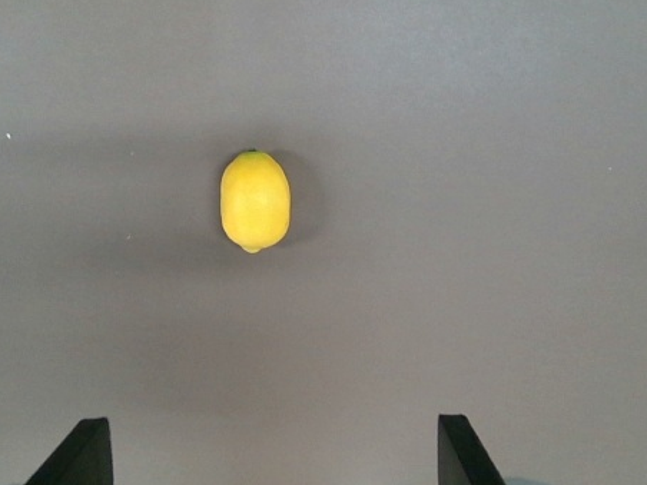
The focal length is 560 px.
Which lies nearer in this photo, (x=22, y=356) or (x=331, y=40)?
(x=331, y=40)

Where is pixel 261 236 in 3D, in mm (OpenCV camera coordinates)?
(-55, -5, 489)

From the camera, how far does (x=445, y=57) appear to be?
1.604 ft

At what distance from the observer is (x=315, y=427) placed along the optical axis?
1.971 ft

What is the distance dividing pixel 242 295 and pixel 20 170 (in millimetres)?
246

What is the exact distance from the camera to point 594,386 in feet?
1.906

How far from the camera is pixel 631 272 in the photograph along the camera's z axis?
0.545m

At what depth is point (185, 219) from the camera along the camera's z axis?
21.10 inches

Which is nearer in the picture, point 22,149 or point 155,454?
point 22,149

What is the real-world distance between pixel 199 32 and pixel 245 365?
33.2 centimetres

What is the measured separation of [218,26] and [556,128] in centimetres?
31.9

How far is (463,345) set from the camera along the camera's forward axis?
0.570 metres

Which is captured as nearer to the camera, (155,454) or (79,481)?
(79,481)

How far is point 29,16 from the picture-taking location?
0.482 metres

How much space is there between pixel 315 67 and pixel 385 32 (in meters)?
0.069

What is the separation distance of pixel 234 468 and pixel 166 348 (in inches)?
6.29

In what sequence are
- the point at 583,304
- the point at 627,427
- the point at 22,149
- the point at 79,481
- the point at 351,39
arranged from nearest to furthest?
the point at 79,481, the point at 351,39, the point at 22,149, the point at 583,304, the point at 627,427

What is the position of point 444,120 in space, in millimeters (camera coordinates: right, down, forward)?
(110, -111, 505)

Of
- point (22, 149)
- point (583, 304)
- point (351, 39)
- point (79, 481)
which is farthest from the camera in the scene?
point (583, 304)

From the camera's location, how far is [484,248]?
0.540m

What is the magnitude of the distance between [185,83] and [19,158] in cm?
17.9

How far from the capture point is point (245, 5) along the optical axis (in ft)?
1.568

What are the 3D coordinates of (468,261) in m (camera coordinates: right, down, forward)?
(0.141, 0.018, 0.544)
